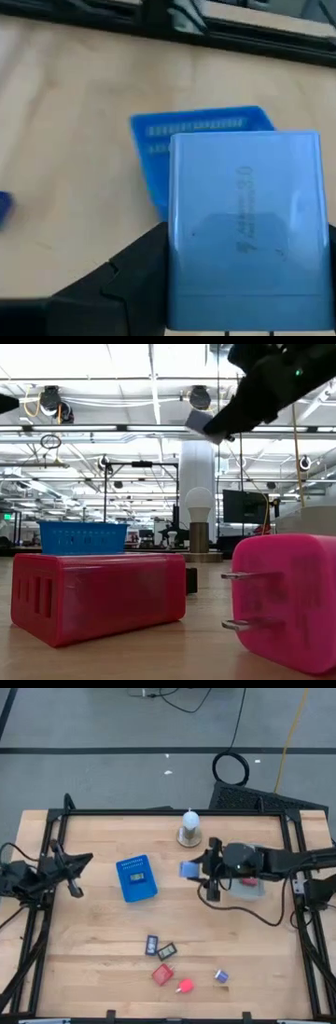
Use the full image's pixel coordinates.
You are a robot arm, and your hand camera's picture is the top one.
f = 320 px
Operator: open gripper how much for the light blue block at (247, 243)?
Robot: 4.1 cm
